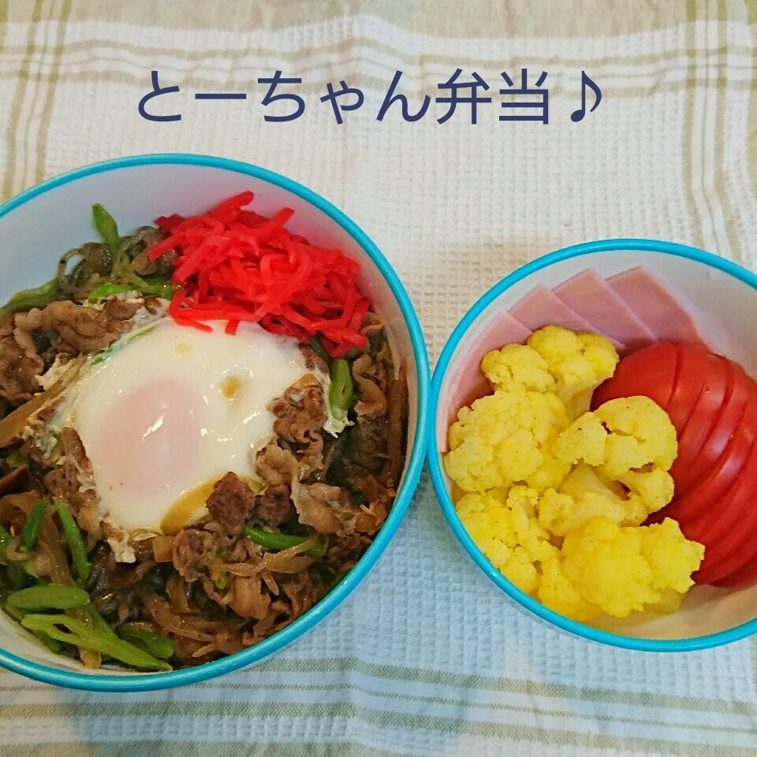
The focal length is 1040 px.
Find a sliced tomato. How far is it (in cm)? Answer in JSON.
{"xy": [702, 425], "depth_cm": 31.1}
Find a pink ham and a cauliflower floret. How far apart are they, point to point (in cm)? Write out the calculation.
Pink ham: at (471, 362), depth ≈ 31.7 cm
Cauliflower floret: at (504, 438), depth ≈ 30.6 cm
Difference across the image ≈ 2.4 cm
Depth difference = 31.7 − 30.6 = 1.1 cm
Distance = √(difference across the image² + depth difference²) = √(2.4² + 1.1²) = 2.6 cm
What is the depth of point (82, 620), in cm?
30.8
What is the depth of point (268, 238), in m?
0.335
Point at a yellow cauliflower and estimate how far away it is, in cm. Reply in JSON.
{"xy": [629, 564], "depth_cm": 29.0}
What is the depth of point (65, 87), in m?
0.413
